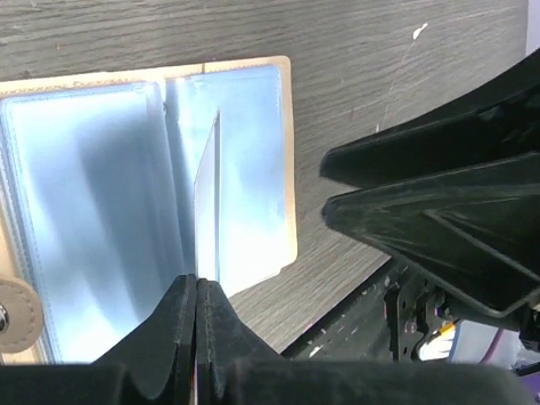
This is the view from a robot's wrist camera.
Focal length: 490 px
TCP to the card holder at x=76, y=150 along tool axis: 4.0 cm.
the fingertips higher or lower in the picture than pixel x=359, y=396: Higher.
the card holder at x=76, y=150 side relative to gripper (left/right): Left.
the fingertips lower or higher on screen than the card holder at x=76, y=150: Lower.
